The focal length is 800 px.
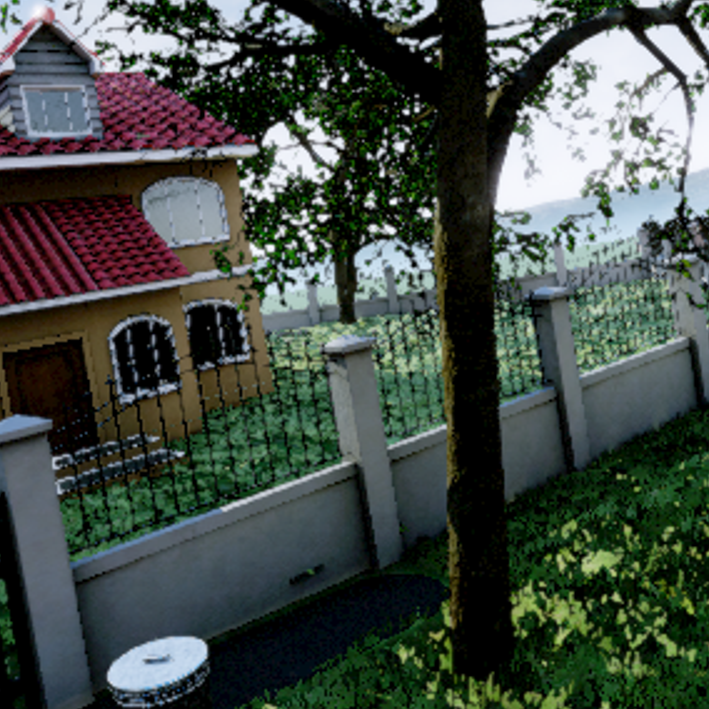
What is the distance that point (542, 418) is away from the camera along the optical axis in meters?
11.2

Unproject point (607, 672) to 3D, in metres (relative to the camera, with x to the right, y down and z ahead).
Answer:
(1.90, 2.36, 6.35)

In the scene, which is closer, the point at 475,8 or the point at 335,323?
the point at 475,8

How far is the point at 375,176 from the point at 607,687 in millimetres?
5929

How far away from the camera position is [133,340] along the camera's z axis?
15.9 m

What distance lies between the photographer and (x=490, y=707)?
6.14 meters

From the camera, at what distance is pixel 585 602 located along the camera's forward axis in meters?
7.56

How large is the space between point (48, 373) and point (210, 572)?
844cm

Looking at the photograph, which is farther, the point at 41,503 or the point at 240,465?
the point at 240,465

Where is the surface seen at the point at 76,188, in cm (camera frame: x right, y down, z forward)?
(-618, -373, 1716)

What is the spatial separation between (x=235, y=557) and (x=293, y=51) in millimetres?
5012

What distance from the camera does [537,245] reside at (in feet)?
115

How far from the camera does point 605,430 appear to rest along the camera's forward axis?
12.1m

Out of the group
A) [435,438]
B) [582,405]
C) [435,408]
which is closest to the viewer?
[435,438]

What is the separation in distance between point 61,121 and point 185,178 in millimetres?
3157

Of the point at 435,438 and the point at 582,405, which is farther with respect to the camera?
the point at 582,405

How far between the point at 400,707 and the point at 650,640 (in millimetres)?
2107

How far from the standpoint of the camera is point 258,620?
8.21 m

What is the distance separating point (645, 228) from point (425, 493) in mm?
28411

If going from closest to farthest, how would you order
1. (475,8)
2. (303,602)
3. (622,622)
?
(475,8) → (622,622) → (303,602)

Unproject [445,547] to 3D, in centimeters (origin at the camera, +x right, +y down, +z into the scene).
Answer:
(100, 213, 929)

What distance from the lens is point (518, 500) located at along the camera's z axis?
1064 cm

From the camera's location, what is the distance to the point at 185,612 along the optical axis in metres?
7.74
